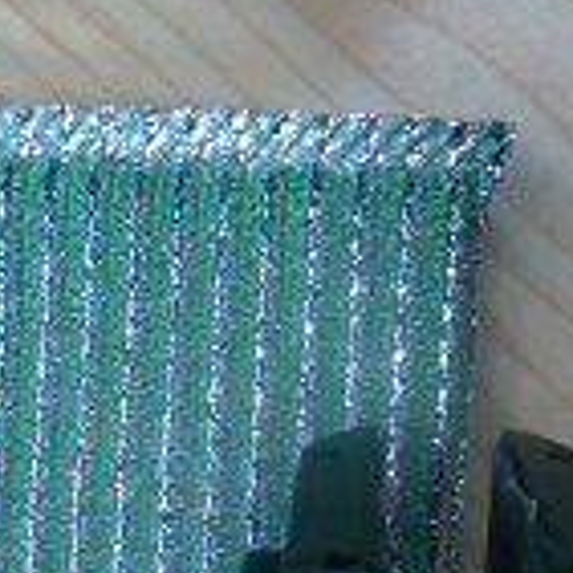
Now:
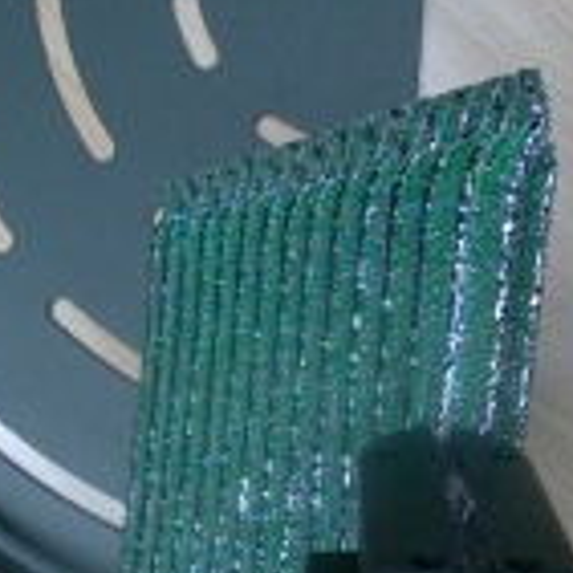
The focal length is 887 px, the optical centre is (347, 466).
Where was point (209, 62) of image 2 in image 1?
out of view
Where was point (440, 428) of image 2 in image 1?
moved
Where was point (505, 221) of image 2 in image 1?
moved
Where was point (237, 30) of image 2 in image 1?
out of view
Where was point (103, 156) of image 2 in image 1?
out of view
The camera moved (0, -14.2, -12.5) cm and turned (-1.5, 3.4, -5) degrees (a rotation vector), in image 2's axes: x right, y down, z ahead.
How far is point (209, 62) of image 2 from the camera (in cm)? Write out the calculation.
In image 1: out of view, so can't triangulate
Depth ≈ 25.7 cm
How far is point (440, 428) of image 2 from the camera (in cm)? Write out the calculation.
In image 1: it moved, so can't triangulate
Depth ≈ 12.1 cm
